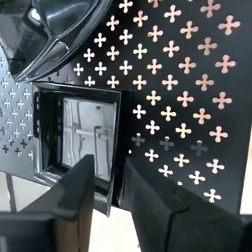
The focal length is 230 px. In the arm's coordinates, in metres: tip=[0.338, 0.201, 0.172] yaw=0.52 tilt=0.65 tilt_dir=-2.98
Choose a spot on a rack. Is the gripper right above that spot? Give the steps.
Rack: pixel (182, 91)
Going straight down, the gripper lands at: (137, 155)
Error right in the picture ≈ 0.024 m
Error up in the picture ≈ 0.036 m
Picture right, in the arm's axes = (cos(yaw), sin(yaw)) = (cos(0.52), sin(0.52)) = (0.868, 0.497)
Picture up, in the arm's axes = (-sin(yaw), cos(yaw)) = (-0.497, 0.868)
Move = error right × picture right + error up × picture up = 0.024 × (0.868, 0.497) + 0.036 × (-0.497, 0.868) = (0.003, 0.043) m
Goal = tip + move = (0.338, 0.201) + (0.003, 0.043) = (0.341, 0.244) m
Distance to move = √(0.003² + 0.043²) = 0.043 m
Lined up (within 0.02 m)? 0.043 ≥ 0.02, so no
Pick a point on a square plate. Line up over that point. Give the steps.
Square plate: pixel (84, 143)
Going straight down, the gripper lands at: (137, 155)
Error right in the picture ≈ -0.030 m
Error up in the picture ≈ 0.006 m
Picture right, in the arm's axes = (cos(yaw), sin(yaw)) = (cos(0.52), sin(0.52)) = (0.868, 0.497)
Picture up, in the arm's axes = (-sin(yaw), cos(yaw)) = (-0.497, 0.868)
Move = error right × picture right + error up × picture up = -0.030 × (0.868, 0.497) + 0.006 × (-0.497, 0.868) = (-0.029, -0.010) m
Goal = tip + move = (0.338, 0.201) + (-0.029, -0.010) = (0.309, 0.191) m
Distance to move = √((-0.029)² + (-0.010)²) = 0.031 m
Lined up before the move (within 0.02 m)? 0.031 ≥ 0.02, so no
